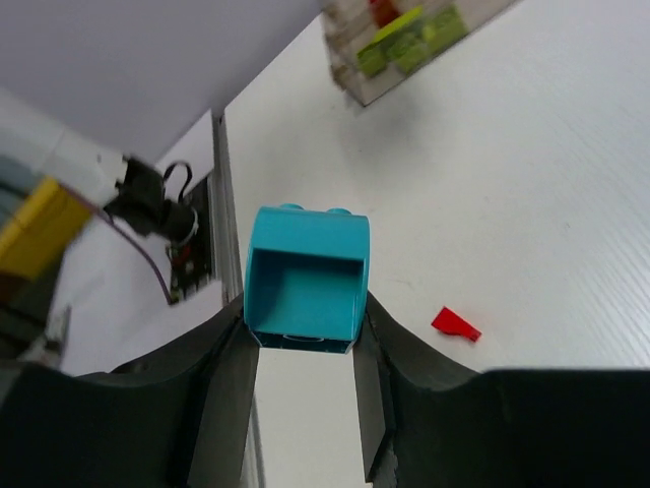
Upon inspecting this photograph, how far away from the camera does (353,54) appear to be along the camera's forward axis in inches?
20.84

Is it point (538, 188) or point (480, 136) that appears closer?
point (538, 188)

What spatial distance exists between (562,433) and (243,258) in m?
0.534

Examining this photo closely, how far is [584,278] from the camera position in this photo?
27.8 cm

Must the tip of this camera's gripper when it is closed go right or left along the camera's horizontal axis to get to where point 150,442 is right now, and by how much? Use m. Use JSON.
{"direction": "left", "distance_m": 0.019}

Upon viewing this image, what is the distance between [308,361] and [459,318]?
0.547ft

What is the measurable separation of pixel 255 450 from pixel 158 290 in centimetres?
35.6

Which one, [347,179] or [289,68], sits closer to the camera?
[347,179]

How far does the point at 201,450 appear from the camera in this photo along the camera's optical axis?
2.84 inches

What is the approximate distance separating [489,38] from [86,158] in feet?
1.634

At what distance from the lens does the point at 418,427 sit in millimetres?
53

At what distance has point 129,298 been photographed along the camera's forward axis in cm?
71.9

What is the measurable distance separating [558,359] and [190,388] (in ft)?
0.909

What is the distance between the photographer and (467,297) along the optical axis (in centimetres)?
32.6

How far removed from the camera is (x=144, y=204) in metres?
0.556

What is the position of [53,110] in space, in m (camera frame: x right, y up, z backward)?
(-0.521, 0.267, -0.753)

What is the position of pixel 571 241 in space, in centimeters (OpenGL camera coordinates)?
(18.3, 0.6, -29.3)

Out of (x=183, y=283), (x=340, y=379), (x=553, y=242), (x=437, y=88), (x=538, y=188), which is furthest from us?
(x=183, y=283)

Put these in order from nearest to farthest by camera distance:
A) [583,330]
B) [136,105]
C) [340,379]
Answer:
[583,330]
[340,379]
[136,105]

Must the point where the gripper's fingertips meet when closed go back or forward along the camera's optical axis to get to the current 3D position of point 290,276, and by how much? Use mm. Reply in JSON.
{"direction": "back", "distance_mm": 40}

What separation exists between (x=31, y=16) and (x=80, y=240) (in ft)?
1.888

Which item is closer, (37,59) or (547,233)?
(547,233)

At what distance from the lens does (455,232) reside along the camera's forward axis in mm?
357

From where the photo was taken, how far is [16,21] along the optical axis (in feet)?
2.098

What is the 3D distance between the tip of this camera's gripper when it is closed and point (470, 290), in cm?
21.8

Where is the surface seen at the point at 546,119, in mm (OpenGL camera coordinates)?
(193, 114, -344)

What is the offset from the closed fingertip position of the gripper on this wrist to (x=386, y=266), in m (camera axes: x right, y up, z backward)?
(0.066, 0.000, -0.241)
